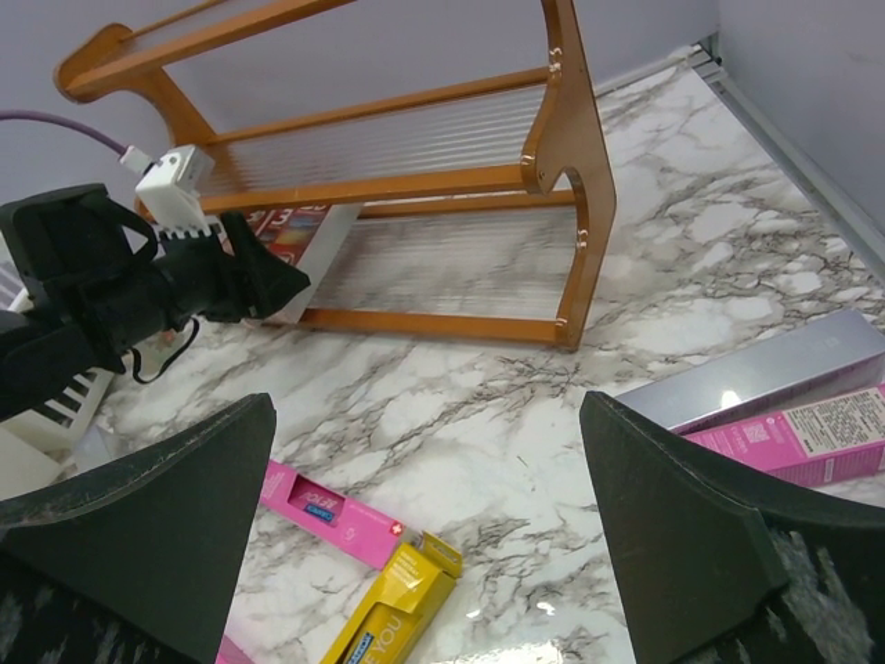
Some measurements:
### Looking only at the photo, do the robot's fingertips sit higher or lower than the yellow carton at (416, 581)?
Higher

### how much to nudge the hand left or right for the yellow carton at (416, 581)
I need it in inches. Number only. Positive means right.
-0.5

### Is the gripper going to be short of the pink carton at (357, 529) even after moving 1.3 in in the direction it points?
Yes

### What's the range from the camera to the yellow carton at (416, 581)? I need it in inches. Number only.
14.5

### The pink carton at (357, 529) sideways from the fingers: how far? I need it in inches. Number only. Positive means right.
-2.4

